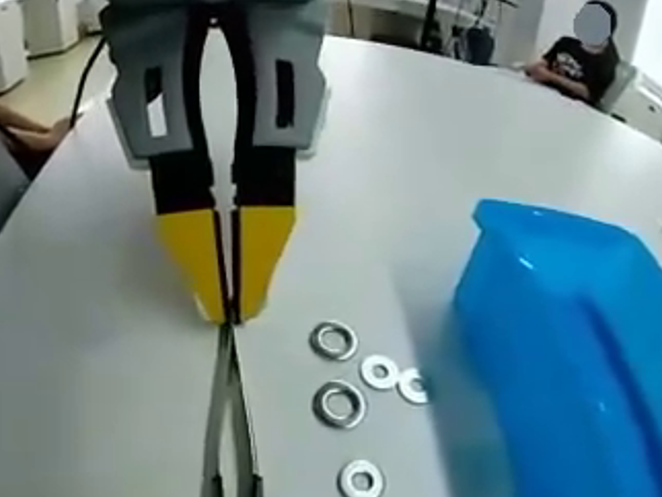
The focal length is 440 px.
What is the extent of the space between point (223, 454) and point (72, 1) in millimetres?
4405

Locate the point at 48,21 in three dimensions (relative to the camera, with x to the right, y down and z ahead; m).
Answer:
(-2.229, -2.144, 2.831)

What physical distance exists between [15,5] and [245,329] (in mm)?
3605

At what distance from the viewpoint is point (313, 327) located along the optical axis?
0.578ft

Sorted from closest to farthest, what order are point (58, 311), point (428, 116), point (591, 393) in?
point (591, 393) < point (58, 311) < point (428, 116)

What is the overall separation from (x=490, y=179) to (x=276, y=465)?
276mm

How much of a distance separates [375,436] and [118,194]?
0.625ft

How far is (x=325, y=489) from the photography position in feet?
0.405

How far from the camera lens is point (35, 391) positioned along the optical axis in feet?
0.412

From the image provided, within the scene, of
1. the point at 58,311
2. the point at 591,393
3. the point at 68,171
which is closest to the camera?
the point at 591,393

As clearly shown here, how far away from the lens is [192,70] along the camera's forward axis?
0.145m

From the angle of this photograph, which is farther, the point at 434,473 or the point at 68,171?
the point at 68,171

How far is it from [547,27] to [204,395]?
4532mm

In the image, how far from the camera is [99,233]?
200 millimetres

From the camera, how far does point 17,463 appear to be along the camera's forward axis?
103mm

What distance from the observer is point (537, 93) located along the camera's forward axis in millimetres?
671

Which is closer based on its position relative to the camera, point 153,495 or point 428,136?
point 153,495

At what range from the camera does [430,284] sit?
0.212 m

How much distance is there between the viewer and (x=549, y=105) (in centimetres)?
62.5

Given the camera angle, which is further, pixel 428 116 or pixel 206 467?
pixel 428 116

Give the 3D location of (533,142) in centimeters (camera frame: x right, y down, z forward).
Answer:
(22.4, -12.3, 43.3)

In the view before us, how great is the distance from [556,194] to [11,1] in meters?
3.559

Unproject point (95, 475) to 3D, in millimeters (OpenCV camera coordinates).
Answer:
(-73, 70, 108)
